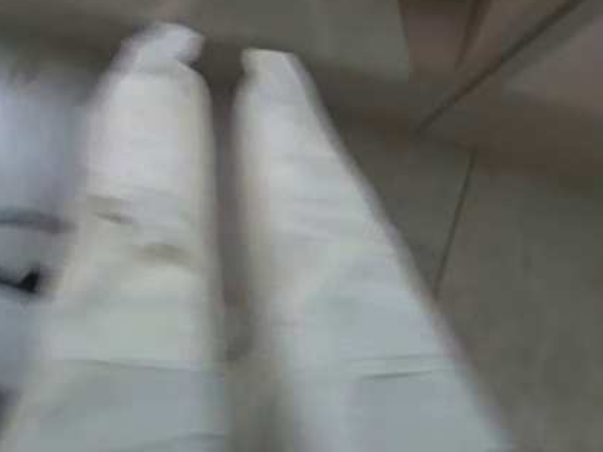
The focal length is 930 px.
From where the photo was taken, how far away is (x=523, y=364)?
3.764 ft

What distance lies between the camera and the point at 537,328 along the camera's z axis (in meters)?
1.143

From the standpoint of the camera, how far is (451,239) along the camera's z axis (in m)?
1.134

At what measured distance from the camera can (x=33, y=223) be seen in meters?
1.097

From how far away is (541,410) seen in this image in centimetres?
115.1

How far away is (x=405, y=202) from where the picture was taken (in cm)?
112.6

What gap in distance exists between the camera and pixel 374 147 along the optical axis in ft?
3.664

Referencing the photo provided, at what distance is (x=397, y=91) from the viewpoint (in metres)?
0.800

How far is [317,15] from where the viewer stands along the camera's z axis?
664mm
